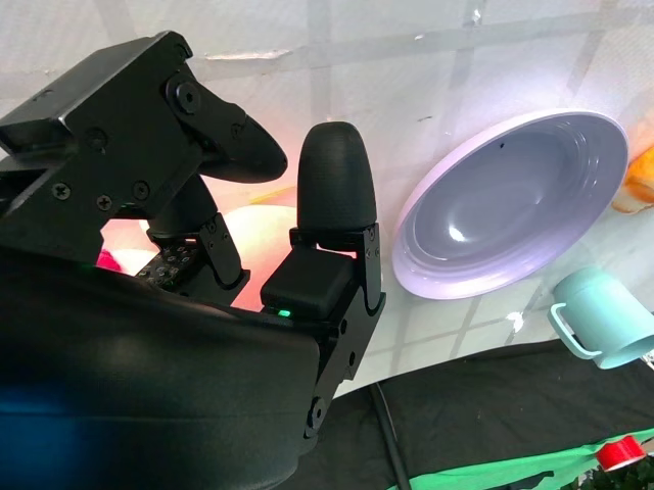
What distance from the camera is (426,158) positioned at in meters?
0.29

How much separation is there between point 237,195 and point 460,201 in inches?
6.89

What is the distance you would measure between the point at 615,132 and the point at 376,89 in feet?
0.55

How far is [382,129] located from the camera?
25.9cm

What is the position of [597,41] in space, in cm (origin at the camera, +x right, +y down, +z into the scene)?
(17.4, -13.5, 25.9)

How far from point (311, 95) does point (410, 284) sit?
0.601 ft

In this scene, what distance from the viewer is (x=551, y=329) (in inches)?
23.48

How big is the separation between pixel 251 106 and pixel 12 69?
107 mm

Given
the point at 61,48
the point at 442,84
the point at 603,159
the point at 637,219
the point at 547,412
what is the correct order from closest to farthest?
1. the point at 61,48
2. the point at 442,84
3. the point at 603,159
4. the point at 637,219
5. the point at 547,412

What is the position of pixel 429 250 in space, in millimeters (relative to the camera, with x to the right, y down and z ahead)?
(87, 2, 351)

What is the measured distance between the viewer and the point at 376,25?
21.0 cm

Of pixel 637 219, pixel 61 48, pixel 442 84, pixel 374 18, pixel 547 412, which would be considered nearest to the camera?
pixel 61 48

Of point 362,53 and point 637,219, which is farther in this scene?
point 637,219

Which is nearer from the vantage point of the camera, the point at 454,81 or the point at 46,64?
the point at 46,64

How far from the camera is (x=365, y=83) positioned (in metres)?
0.23

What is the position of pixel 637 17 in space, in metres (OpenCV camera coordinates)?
(0.196, -0.147, 0.255)

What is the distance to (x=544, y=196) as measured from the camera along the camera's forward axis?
13.38 inches

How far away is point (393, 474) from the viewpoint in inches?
30.90

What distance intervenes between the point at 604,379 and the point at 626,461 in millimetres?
176

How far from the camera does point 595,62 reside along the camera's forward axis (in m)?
0.27

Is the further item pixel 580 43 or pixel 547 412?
pixel 547 412

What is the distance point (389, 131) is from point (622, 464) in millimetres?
1029

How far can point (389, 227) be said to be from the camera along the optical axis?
0.33m
